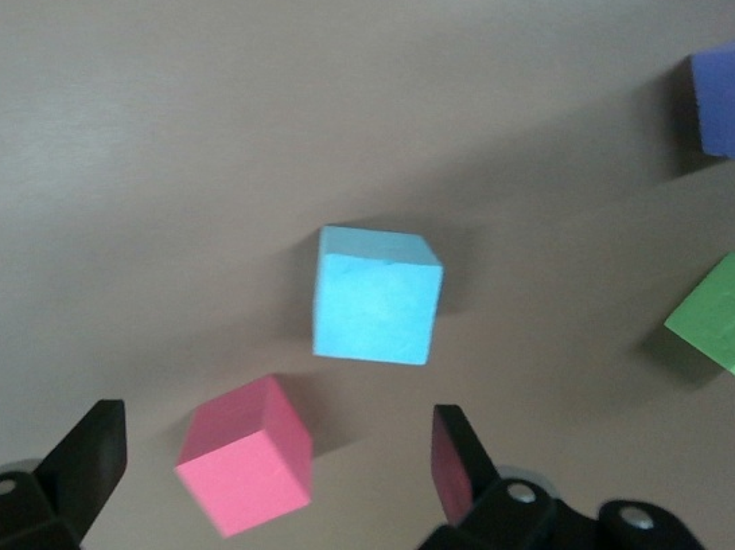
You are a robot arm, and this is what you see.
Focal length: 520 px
**In the wrist cam view, is the pink block at (244,465) up or down from where the gripper points, and by how much (inches)?**
Estimate: 3.4 inches down.

**What translation, sideways and vertical only, points the jaws at the light blue block at (378,277) (inches)?**
Needs 1.7 inches to the right and 1.2 inches up to point at the light blue block at (378,277).

**how far is the pink block at (244,465) off the gripper centerline, left or right (inches)?**
1.2 inches to the left, roughly.

**Quick one: is the green block at (704,320) leftward of the tool tip?**
no

**After going 4 inches forward, am I still short of the pink block at (244,465)?**
yes

